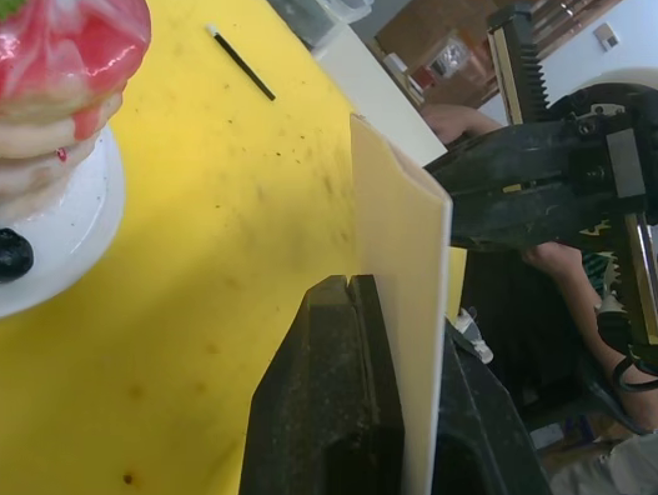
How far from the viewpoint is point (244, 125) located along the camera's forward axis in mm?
258

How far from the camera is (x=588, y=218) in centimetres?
14.1

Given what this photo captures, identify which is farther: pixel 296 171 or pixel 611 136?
pixel 296 171

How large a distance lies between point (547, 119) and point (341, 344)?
13.2 centimetres

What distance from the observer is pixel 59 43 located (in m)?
0.101

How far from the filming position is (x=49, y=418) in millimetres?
116

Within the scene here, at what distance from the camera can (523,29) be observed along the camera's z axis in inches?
6.39

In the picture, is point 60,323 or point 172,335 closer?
point 60,323

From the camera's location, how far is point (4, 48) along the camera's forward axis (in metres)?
0.091

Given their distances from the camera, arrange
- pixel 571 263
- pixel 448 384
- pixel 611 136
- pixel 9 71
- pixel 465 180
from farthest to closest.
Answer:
1. pixel 571 263
2. pixel 611 136
3. pixel 465 180
4. pixel 9 71
5. pixel 448 384

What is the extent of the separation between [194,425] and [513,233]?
0.104 meters

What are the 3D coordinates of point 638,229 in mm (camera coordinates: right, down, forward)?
(89, -5, 142)

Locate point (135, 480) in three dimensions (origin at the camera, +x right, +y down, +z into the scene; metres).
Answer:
(-0.049, 0.059, 0.123)

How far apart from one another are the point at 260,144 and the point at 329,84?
14.6 cm

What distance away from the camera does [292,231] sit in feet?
0.790

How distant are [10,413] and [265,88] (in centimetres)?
22.8

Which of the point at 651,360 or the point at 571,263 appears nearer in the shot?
the point at 651,360

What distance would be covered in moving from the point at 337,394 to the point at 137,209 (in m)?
0.136

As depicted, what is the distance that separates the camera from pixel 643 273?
0.143m

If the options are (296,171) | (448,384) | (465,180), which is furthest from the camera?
(296,171)

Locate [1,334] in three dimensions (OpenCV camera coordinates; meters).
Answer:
(-0.080, 0.021, 0.119)

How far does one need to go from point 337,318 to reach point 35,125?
0.264 feet

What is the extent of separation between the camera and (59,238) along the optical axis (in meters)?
0.134
